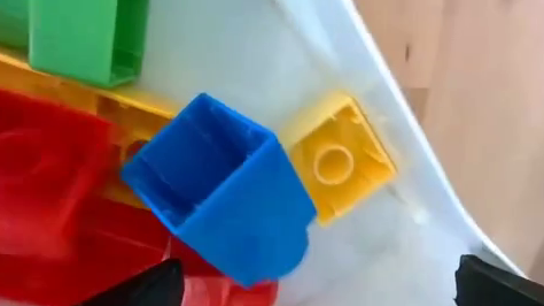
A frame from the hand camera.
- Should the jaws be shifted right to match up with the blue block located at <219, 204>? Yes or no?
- No
